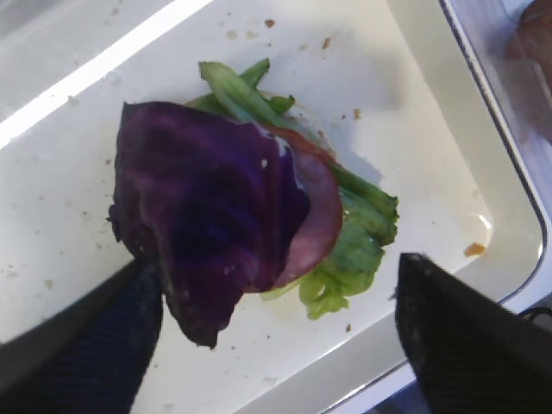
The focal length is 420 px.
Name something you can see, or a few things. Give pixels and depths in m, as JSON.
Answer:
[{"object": "cabbage", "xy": [208, 216], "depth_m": 0.142}, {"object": "red tomato slice", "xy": [315, 220], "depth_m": 0.152}]

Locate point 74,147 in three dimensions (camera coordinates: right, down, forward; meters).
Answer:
(-0.086, -0.017, 0.182)

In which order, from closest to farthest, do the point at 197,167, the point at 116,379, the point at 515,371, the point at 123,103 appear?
the point at 515,371, the point at 116,379, the point at 197,167, the point at 123,103

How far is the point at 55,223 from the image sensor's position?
0.622 ft

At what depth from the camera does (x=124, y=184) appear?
6.11 inches

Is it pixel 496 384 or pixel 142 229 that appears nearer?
pixel 496 384

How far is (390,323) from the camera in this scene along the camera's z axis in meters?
0.223

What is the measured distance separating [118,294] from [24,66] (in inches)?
4.94

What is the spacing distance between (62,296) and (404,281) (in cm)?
16.2

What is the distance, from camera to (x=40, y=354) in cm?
7.0

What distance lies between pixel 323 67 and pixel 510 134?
0.309ft

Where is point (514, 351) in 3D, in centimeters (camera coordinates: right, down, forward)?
(3.8, 2.7, 6.9)

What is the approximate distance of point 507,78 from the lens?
0.623 feet

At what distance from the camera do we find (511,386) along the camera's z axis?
66 mm

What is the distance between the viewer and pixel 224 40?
7.01 inches

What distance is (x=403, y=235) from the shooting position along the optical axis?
0.214 m

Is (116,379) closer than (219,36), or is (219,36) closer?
(116,379)

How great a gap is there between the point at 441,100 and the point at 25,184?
188 millimetres
